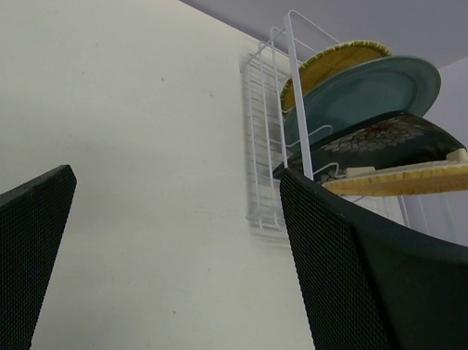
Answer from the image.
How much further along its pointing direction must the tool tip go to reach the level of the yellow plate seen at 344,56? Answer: ~320 millimetres
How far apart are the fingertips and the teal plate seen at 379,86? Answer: ~434 millimetres
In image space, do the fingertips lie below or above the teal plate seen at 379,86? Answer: Below
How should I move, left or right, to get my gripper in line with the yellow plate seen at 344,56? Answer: Right
